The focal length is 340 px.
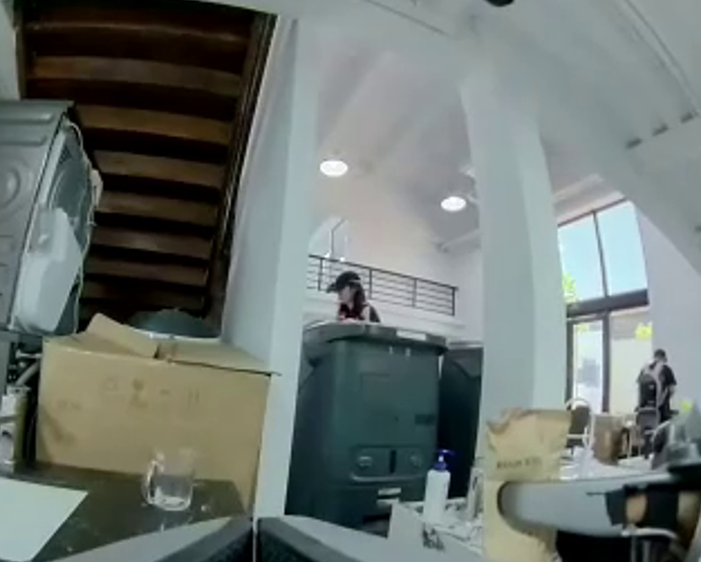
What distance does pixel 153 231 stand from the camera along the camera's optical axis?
2159 mm

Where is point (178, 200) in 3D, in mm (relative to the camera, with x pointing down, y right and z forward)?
(-578, -1105, 2067)

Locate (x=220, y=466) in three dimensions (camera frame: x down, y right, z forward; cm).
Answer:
(41.2, -27.5, 63.5)

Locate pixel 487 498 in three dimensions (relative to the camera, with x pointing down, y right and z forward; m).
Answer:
(0.140, 0.100, 0.202)

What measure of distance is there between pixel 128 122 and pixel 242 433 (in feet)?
6.127

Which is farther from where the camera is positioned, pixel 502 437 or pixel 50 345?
pixel 50 345

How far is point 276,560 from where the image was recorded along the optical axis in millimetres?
77

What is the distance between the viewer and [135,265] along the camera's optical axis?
88.21 inches

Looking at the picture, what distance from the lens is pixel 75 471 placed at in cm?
46.9

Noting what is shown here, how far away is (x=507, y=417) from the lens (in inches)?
8.64

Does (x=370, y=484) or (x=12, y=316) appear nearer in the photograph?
(x=12, y=316)

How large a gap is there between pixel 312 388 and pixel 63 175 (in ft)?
4.038

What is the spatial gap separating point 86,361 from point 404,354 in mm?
1055

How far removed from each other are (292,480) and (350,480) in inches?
9.99

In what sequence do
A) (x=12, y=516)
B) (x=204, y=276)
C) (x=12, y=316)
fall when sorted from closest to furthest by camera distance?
(x=12, y=516) < (x=12, y=316) < (x=204, y=276)

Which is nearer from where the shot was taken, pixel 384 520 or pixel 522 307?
pixel 384 520

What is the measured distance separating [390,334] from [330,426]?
0.392 meters

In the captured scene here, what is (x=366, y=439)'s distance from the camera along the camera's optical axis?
111.3cm

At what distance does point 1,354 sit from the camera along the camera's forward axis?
63.1 centimetres

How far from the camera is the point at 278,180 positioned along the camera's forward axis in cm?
127.2

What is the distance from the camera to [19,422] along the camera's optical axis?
430 millimetres

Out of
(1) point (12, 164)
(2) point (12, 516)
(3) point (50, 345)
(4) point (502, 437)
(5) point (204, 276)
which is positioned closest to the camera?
(4) point (502, 437)

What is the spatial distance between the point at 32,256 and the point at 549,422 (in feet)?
4.233
